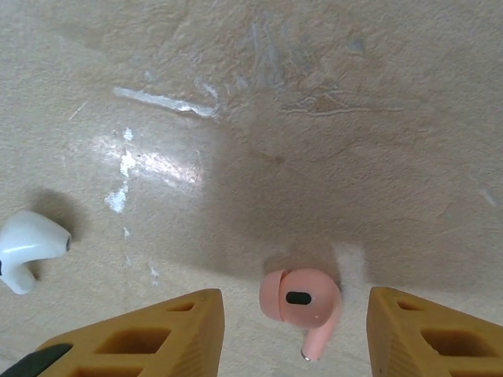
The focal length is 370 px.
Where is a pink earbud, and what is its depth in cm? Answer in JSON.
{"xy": [302, 297], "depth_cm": 9.3}
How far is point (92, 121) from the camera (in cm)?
9.3
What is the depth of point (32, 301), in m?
0.119
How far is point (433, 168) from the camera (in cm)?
8.8
